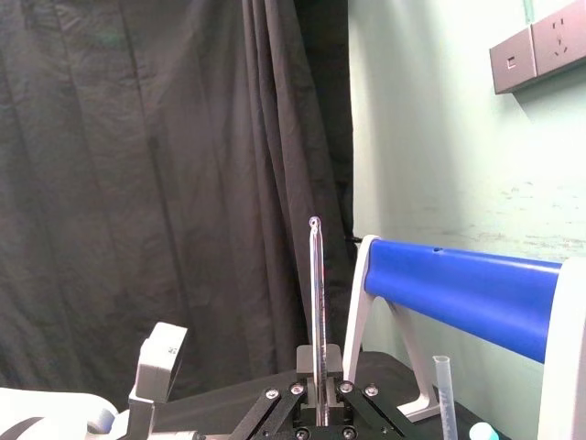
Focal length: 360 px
**Question:** Checking: how far is point [438, 231] from my camera right now? Tell me briefly.
**Answer:** 94.7 centimetres or so.

**Question:** Give me the range from the camera to point [134, 164]. Tell me briefly.
**Answer:** Looks like 112.6 centimetres.

**Question:** Between point [480, 387] and point [127, 186], which is at greater depth? Answer in a sentence.
**Answer:** That would be point [127, 186].

**Question:** So how far away from us is point [60, 133] in this picture? Answer in a sentence.
**Answer:** It's roughly 110.6 centimetres from the lens.

**Question:** In this picture, how far from the camera is point [81, 183]? Answer in a sentence.
**Answer:** The camera is 111.8 centimetres from point [81, 183].

**Question:** If I'm looking through this camera, how far away is point [204, 354]? Answer in a sentence.
**Answer:** It's 117.4 centimetres away.

**Question:** Based on this photo, what's the distance between point [81, 183] and point [60, 133]? Tell me briefly.
**Answer:** About 16.5 centimetres.

